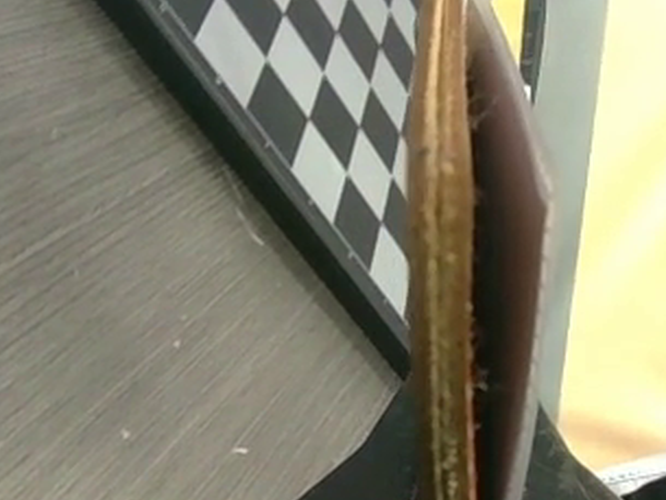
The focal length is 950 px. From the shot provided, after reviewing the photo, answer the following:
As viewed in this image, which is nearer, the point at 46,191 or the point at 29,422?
the point at 29,422

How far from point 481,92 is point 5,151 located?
0.856 ft

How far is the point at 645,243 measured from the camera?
146mm

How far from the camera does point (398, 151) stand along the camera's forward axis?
526 millimetres

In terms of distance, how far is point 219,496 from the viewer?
360 mm

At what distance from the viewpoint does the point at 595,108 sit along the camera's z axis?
129 millimetres

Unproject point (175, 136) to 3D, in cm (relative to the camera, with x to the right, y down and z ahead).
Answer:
(-6.1, -4.5, 39.1)

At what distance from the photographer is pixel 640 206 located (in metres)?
0.141

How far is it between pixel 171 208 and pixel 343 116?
13.1cm

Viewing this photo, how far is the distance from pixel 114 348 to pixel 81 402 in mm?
25

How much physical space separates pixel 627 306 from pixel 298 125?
0.983 ft

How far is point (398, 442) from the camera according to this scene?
0.107m

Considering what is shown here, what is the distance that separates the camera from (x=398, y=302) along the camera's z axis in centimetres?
48.5

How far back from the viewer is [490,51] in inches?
3.19

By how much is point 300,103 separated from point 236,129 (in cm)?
5.5

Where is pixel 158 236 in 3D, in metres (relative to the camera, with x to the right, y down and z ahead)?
(-0.064, -0.005, 0.368)

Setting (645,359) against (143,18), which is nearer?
(645,359)

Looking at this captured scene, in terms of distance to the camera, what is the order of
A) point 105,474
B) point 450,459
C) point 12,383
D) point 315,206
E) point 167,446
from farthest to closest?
point 315,206 → point 167,446 → point 105,474 → point 12,383 → point 450,459

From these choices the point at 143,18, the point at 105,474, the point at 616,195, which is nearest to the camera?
the point at 616,195

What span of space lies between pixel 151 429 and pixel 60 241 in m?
0.072

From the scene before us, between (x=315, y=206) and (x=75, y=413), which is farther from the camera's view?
(x=315, y=206)

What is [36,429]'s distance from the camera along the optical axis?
298 mm

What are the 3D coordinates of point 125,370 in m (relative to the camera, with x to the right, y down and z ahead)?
(-0.069, 0.041, 0.336)
